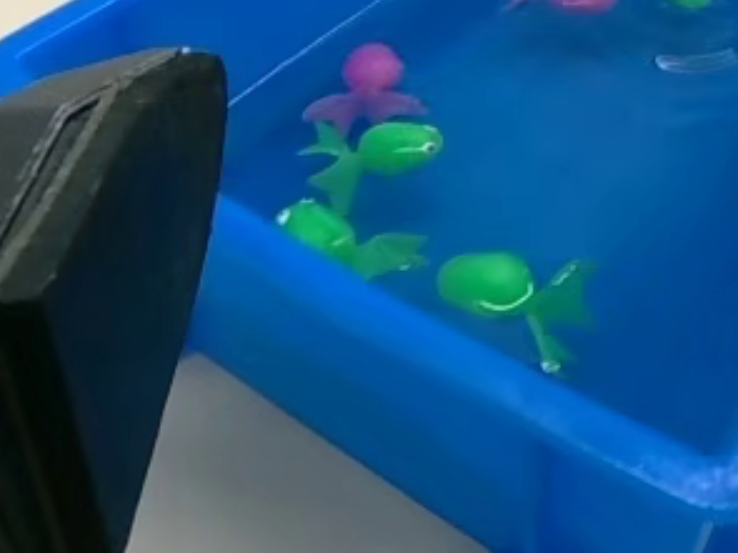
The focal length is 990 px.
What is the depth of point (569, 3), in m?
0.339
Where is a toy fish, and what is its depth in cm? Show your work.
Position in the image: (369, 148)
Edge pixels: (310, 184), (401, 122)
Size in pixels = sqrt((401 - 310)^2 + (184 - 122)^2) = 110 px
Real size: about 3.1 cm
Distance from the camera = focal length * real size / size in pixels = 990 * 3.1 / 110 = 27.9 cm
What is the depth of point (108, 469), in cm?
6.7
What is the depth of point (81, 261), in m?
0.062
